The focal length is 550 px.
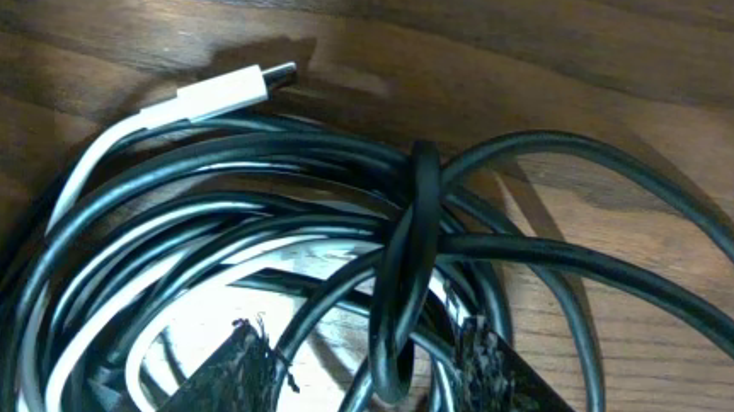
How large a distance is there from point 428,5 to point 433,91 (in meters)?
0.018

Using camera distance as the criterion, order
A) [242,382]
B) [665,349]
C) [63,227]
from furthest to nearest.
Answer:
[665,349], [63,227], [242,382]

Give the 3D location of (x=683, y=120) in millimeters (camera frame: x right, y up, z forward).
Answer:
(72, 20, 126)

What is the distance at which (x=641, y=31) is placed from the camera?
11.9cm

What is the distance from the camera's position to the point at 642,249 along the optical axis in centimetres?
13.6

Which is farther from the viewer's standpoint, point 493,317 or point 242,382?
point 493,317

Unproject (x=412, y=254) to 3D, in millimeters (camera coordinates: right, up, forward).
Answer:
(8, -8, 96)

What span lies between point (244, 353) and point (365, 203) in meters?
0.046

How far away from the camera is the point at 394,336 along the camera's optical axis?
9.8 centimetres

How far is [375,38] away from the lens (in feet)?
0.383

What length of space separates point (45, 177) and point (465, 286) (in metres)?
0.097

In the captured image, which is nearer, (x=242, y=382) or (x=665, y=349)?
(x=242, y=382)

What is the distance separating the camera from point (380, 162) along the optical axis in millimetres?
109

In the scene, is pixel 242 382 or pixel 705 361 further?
pixel 705 361

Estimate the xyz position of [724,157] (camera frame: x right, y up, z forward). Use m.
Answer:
(0.083, 0.011, 0.129)

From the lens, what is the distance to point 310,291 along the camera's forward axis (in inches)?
4.70

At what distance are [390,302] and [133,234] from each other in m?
0.054

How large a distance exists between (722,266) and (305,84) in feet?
0.362

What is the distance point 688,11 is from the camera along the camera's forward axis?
0.118 metres

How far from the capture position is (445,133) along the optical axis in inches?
4.89

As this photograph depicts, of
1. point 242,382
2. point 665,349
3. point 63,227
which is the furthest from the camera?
point 665,349

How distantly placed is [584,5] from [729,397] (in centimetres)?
11.1

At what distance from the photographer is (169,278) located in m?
0.112
